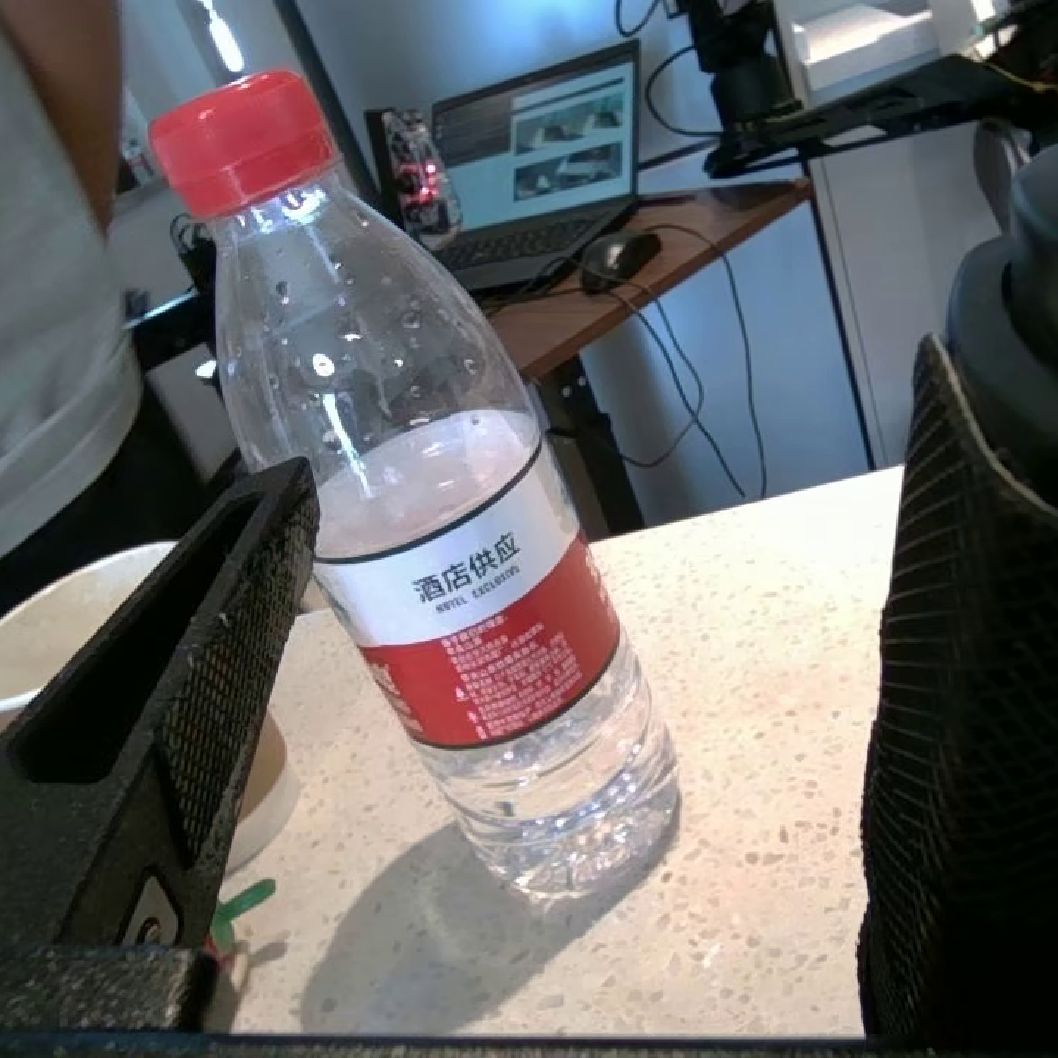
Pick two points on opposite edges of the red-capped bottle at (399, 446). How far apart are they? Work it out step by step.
Physical span ≈ 21.2 cm
Edges: (200, 99), (641, 867)
Apparent span = √((641 − 200)² + (867 − 99)²) = 886 px
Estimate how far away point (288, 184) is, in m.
0.18
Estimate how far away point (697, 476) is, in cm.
174.6
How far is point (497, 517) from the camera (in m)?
0.21
